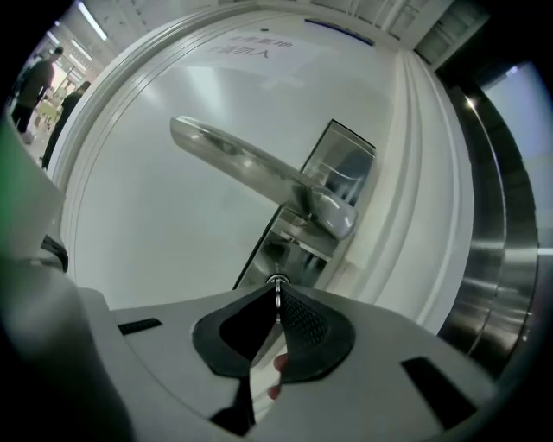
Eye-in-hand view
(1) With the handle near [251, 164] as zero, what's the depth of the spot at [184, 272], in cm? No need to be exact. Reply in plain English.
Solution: 6 centimeters farther.
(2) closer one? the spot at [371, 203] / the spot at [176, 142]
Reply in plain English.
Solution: The nearer one is the spot at [176, 142].
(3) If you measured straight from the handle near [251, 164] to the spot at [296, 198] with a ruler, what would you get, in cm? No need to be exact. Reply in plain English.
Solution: My estimate is 3 centimeters.
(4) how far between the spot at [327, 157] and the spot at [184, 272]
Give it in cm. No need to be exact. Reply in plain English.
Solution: Estimated: 20 centimeters.
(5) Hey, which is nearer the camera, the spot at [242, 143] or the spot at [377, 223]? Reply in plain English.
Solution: The spot at [242, 143], it seems.
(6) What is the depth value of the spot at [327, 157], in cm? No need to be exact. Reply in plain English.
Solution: The camera is 13 centimeters from the spot at [327, 157].
